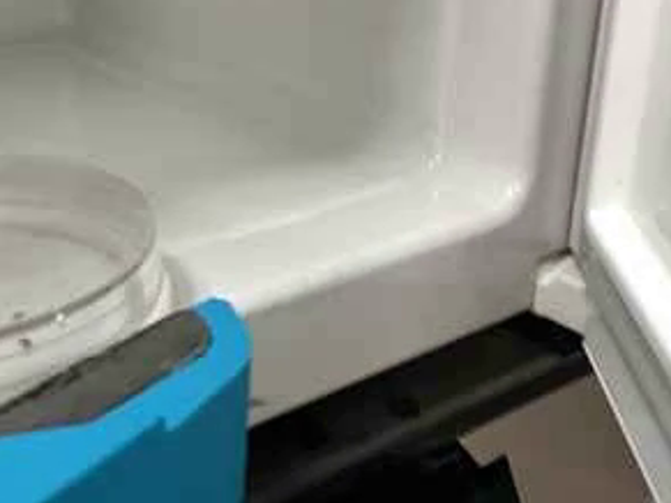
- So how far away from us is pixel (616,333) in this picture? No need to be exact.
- About 10 inches.
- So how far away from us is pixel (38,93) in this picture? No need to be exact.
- About 14 inches.
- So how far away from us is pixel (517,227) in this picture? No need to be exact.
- About 11 inches.
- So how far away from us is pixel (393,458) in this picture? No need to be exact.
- About 10 inches.
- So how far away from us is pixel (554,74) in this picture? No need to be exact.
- About 11 inches.
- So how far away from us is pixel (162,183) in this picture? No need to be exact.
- About 12 inches.
